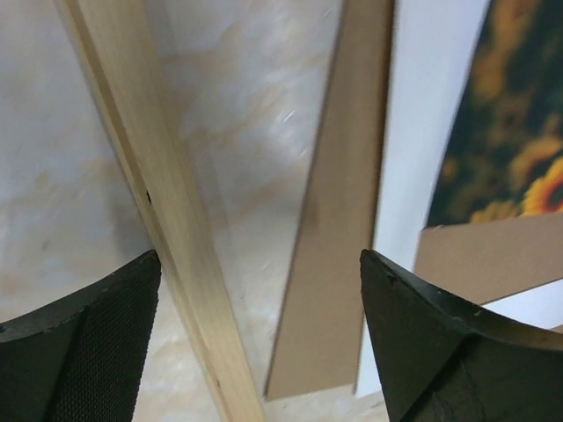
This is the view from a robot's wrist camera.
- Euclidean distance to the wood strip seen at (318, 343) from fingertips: 3.2 inches
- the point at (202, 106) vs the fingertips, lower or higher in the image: higher
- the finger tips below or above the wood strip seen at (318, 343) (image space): above
